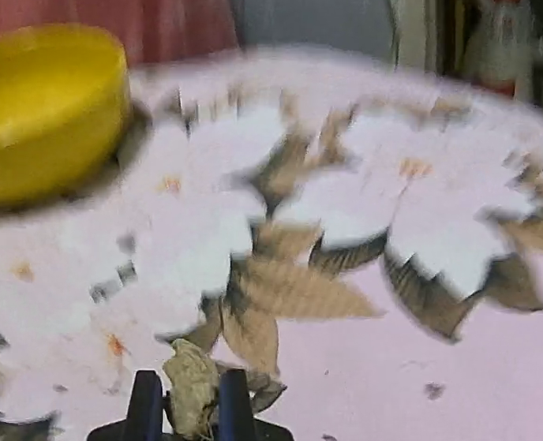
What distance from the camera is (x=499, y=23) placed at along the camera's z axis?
122.1 centimetres

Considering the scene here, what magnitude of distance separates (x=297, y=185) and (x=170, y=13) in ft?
1.073

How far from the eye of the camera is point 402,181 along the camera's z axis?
0.200 meters

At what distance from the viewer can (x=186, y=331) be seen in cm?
17.6

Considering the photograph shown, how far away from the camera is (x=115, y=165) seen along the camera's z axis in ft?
0.898

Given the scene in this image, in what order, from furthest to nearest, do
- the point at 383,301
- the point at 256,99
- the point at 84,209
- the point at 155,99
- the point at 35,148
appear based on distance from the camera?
the point at 155,99, the point at 256,99, the point at 84,209, the point at 35,148, the point at 383,301

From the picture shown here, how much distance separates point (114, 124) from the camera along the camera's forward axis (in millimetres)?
258

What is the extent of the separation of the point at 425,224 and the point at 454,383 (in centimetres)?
6.6

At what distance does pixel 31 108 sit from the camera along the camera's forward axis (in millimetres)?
307

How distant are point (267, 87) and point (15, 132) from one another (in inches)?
5.75

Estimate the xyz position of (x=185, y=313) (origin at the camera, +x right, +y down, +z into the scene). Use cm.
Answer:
(-3.3, 3.6, 18.3)

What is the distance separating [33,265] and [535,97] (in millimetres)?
1519

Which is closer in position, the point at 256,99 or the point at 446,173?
the point at 446,173

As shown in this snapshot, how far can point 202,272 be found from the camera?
7.74 inches

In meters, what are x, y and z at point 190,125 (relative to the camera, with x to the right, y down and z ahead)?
(-0.047, -0.057, 0.280)

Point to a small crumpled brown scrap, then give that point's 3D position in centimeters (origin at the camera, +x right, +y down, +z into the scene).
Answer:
(191, 375), at (-1.9, 3.7, 11.0)

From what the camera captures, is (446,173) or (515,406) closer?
(515,406)

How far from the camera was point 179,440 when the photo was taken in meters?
0.135

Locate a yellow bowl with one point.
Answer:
[20, 119]
